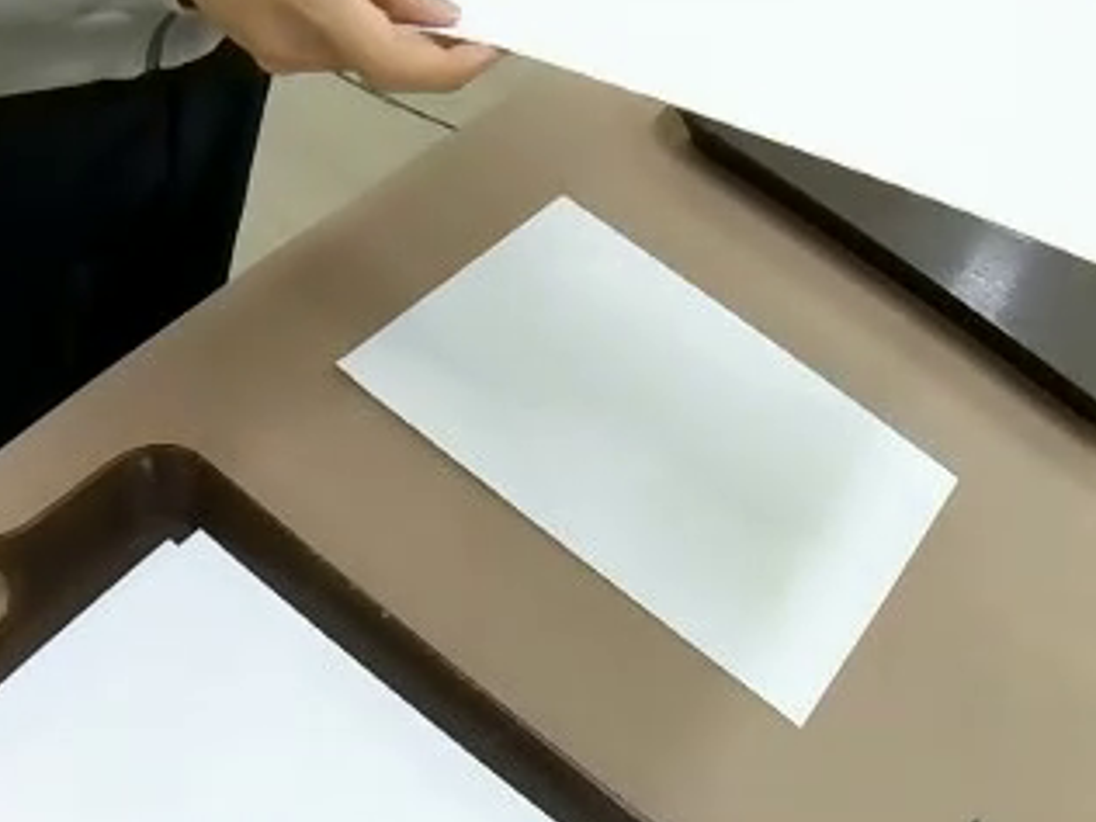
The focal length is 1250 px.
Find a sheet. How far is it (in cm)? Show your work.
Position in the image: (705, 469)
Edge pixels: (454, 278), (879, 602)
Size in the image = sqrt((879 - 454)^2 + (602 - 278)^2) = 534 px
Physical size ≈ 29.2 cm
Distance from the camera = focal length * physical size / size in the image = 1250 * 29.2 / 534 = 68.4 cm
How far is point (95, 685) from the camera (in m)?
0.50
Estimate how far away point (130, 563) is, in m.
0.53
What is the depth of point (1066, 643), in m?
0.66
